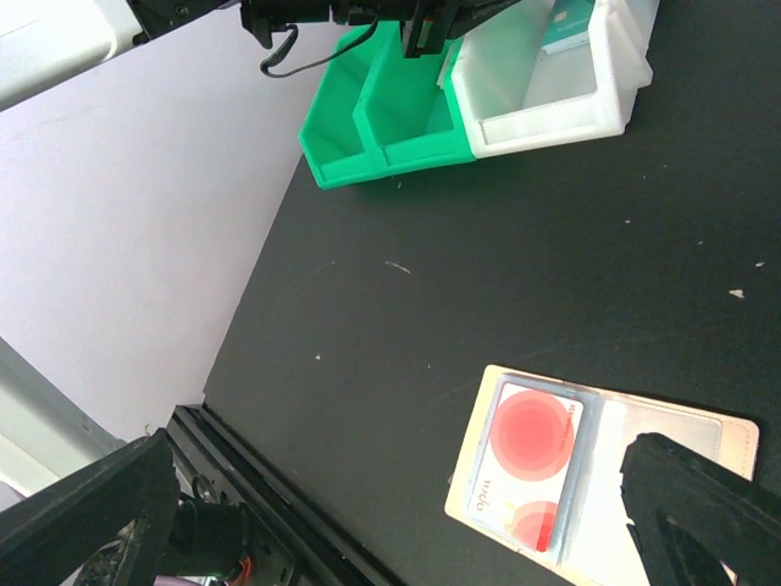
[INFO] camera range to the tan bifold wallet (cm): 27.5
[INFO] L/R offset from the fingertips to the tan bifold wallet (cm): 8.1 right
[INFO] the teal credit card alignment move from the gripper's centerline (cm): 13.4 right and 9.7 up
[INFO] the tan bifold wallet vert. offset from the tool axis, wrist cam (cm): 14.8 down
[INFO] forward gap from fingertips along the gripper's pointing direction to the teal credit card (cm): 38.6
